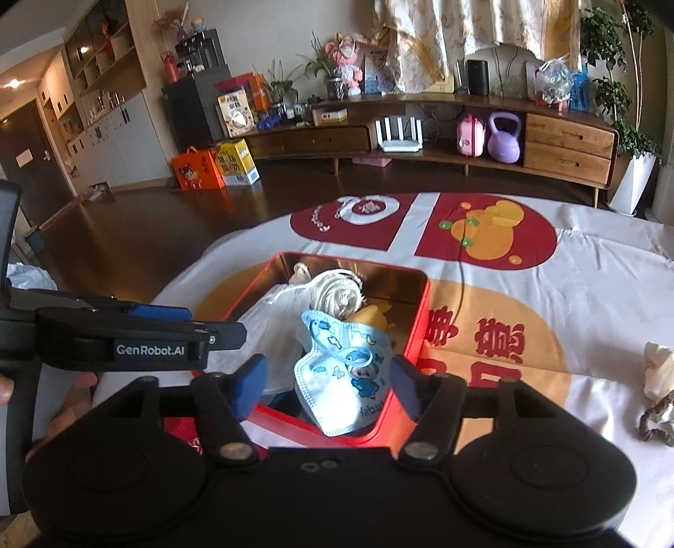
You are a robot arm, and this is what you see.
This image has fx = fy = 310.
Prompt: The worktop at pixel (590, 270) and the red tin at pixel (411, 337): which of them is farther from the lens? Reply in plain English.
Response: Of the pair the worktop at pixel (590, 270) and the red tin at pixel (411, 337), the one farther out is the worktop.

Prompt: how much further back is the surface at (239, 189) compared to the surface at (220, 275)
Answer in cm. Reply in plain English.
Response: Along the optical axis, the surface at (239, 189) is offset behind the surface at (220, 275) by 158.6 cm.

Prompt: How far is the surface at (353, 374) from where the picture was taken in cm? Reply in plain English.
Response: Seen from the camera, the surface at (353, 374) lies at a depth of 23.1 cm.

Prompt: quick q: the surface at (509, 57) under 70 cm from the cam?
Response: no

Prompt: How far is the surface at (205, 431) from where the picture was taken in cm? Reply in plain English.
Response: The surface at (205, 431) appears at a camera distance of 6.2 cm.

